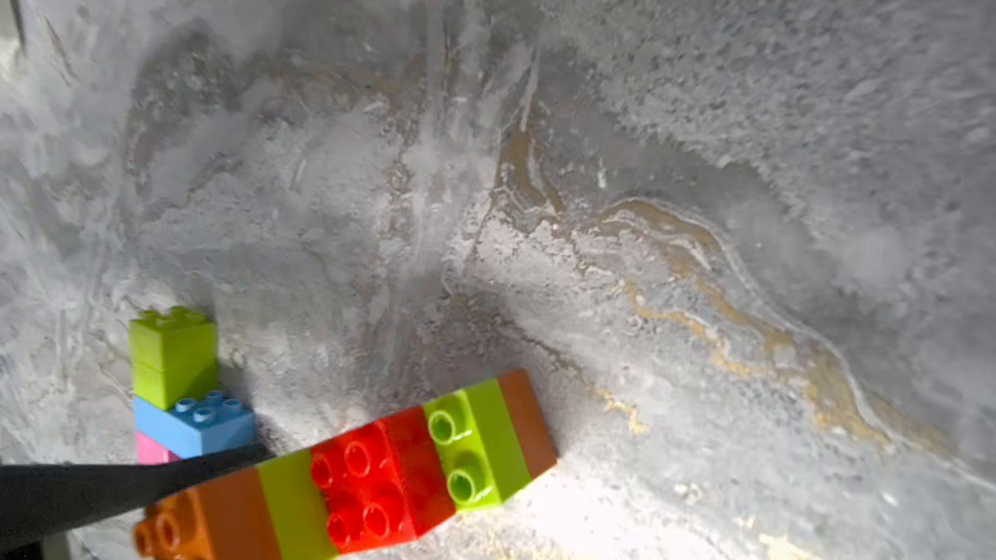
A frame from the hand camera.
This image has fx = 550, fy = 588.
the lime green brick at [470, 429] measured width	0.9 inches
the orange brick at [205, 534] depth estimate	5.4 inches
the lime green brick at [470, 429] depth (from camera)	6.0 inches
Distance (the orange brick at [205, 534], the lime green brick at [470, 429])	2.9 inches
